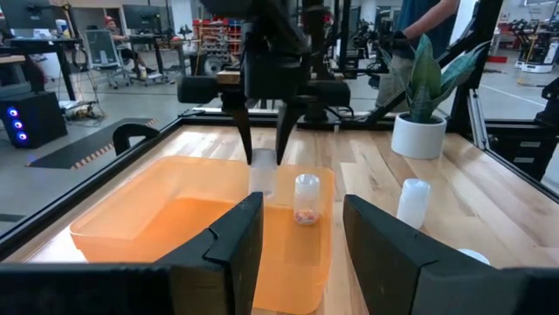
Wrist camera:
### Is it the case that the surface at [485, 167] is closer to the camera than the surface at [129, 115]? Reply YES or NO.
YES

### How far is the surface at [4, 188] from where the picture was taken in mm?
It's 1986 millimeters away.

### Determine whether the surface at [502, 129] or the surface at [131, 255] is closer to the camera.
It's the surface at [131, 255].

